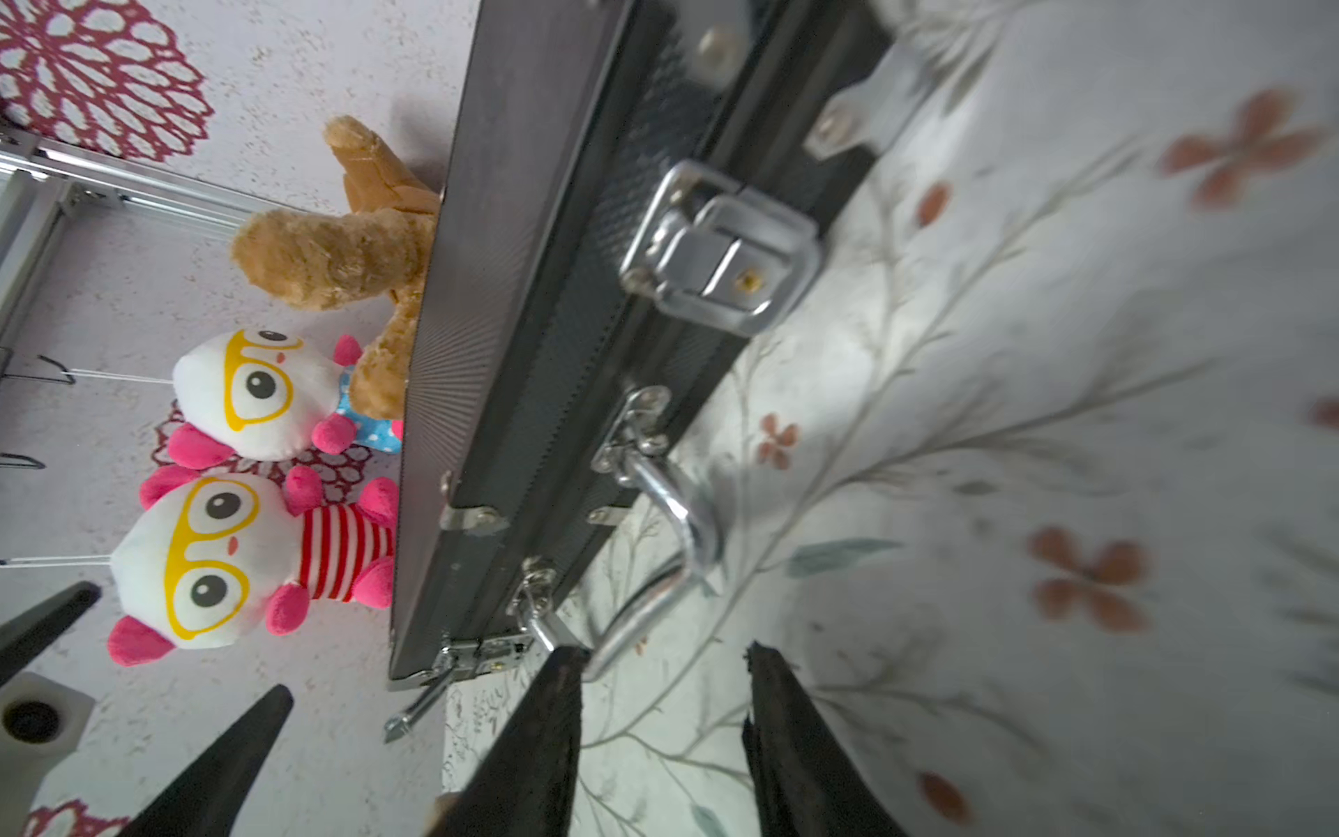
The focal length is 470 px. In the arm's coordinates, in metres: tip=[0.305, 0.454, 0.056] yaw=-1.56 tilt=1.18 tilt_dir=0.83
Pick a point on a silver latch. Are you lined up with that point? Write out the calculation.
Silver latch: pixel (717, 247)
Going straight down, the gripper lands at: (784, 657)
Gap right in the picture ~ 0.022 m, ignoring height (the point only appears left of the landing spot because of the viewpoint)
Gap up in the picture ~ 0.079 m
Picture right, in the arm's axes = (cos(yaw), sin(yaw)) = (cos(-1.56), sin(-1.56)) = (0.011, -1.000)
Picture up, in the arm's axes = (-sin(yaw), cos(yaw)) = (1.000, 0.011)
Move = gap right * picture right + gap up * picture up = 0.022 * (0.011, -1.000) + 0.079 * (1.000, 0.011) = (0.079, -0.021) m
New position = tip + move = (0.305, 0.454) + (0.079, -0.021) = (0.384, 0.433) m
Distance to move = sqrt(0.079**2 + (-0.021)**2) = 0.082 m
Lined up (within 0.02 m)? 0.082 >= 0.02, so no
